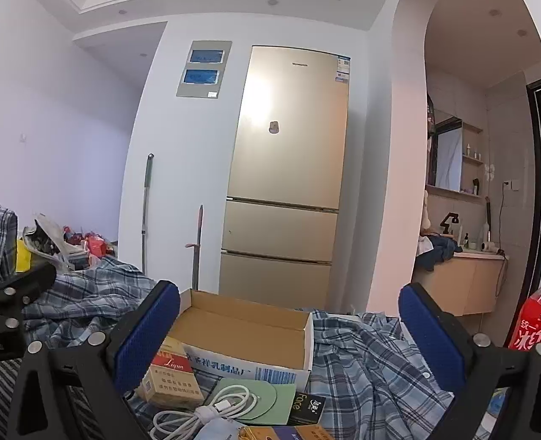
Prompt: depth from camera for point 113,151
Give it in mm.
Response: ~3014 millimetres

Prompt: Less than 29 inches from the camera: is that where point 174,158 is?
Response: no

